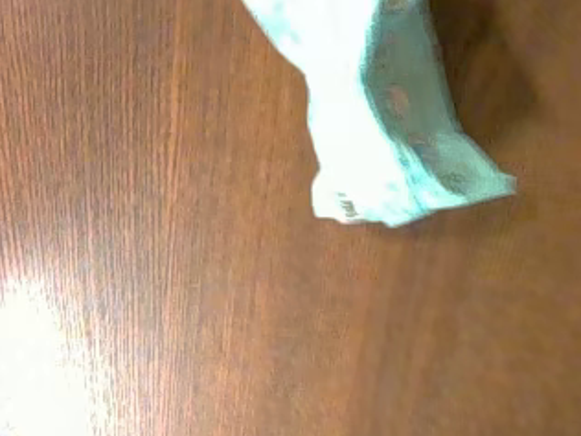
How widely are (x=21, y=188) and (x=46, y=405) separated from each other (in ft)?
0.383

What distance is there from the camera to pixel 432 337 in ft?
0.916

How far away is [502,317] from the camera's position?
272 millimetres

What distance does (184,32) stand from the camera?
9.53 inches

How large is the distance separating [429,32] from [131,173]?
13.6 cm

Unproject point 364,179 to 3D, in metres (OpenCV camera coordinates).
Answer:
(0.027, -0.014, 0.214)

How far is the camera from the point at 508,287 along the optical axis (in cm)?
26.7

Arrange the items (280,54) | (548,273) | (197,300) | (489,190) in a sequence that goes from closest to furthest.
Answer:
(489,190) → (280,54) → (548,273) → (197,300)

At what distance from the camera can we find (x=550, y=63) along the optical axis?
23.1cm

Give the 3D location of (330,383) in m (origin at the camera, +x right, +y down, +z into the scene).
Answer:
(0.020, 0.083, 0.293)

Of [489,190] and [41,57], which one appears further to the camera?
[41,57]

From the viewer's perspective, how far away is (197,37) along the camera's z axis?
242 millimetres

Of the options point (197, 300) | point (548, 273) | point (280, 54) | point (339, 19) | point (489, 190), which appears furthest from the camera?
point (197, 300)

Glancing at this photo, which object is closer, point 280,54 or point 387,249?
point 280,54

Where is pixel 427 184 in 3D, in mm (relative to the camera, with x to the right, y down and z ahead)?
(49, -12, 208)

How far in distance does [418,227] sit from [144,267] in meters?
0.126

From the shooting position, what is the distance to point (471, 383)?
286 mm

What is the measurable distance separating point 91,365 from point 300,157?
0.150 metres

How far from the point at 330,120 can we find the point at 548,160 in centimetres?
10.2

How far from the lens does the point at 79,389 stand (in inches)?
12.12

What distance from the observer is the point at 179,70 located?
0.813 feet

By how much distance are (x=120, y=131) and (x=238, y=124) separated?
0.049 m

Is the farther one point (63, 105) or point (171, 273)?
point (171, 273)
